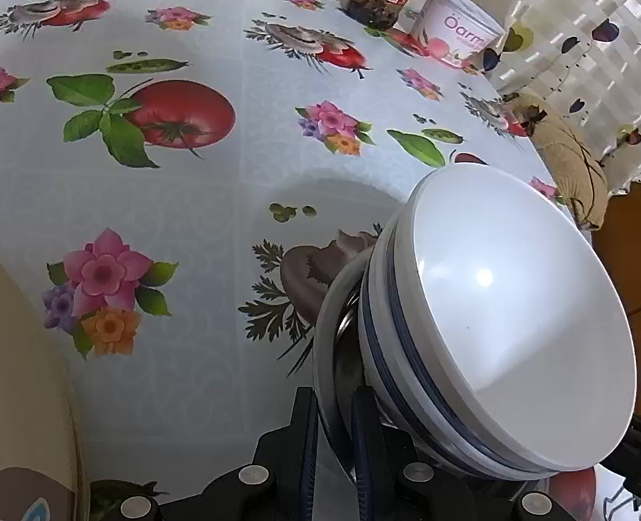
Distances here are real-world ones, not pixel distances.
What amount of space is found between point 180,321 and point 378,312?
88 millimetres

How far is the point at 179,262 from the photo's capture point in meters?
0.162

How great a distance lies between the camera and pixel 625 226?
2.555 ft

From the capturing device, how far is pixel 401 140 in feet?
0.927

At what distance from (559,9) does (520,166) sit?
39.7 cm

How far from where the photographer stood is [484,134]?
36.4cm

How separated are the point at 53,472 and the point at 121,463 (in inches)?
1.46

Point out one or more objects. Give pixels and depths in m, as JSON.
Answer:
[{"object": "shallow steel bowl", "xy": [333, 332], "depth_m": 0.127}, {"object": "yoghurt tub", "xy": [461, 33], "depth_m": 0.393}]

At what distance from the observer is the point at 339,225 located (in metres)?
0.210

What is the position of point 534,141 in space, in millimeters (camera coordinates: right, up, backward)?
(369, 218, -577)

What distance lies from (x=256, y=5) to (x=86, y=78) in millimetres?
211

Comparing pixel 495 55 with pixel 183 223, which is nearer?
pixel 183 223

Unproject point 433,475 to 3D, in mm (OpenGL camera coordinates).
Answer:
(24, -46, -71)

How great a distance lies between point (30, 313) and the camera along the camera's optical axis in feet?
0.314

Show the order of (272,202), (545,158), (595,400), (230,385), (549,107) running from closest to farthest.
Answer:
(595,400), (230,385), (272,202), (545,158), (549,107)

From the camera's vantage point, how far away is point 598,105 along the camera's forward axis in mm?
688

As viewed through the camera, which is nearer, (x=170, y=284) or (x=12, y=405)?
(x=12, y=405)

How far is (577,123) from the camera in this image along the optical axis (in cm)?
75.6
